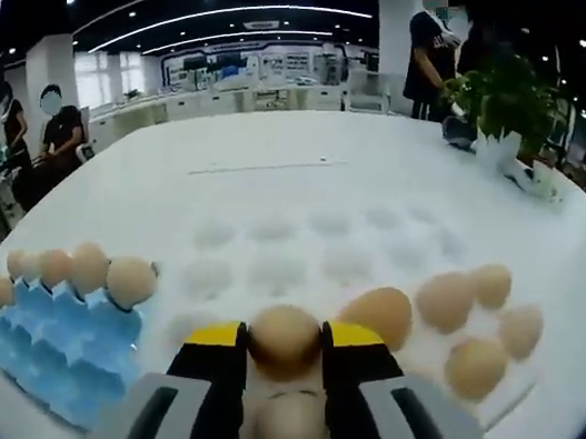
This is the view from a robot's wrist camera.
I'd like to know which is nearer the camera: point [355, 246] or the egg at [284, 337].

The egg at [284, 337] is nearer.

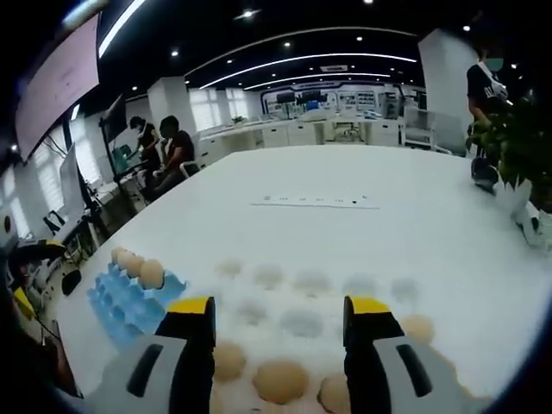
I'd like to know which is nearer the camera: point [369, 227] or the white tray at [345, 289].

The white tray at [345, 289] is nearer.

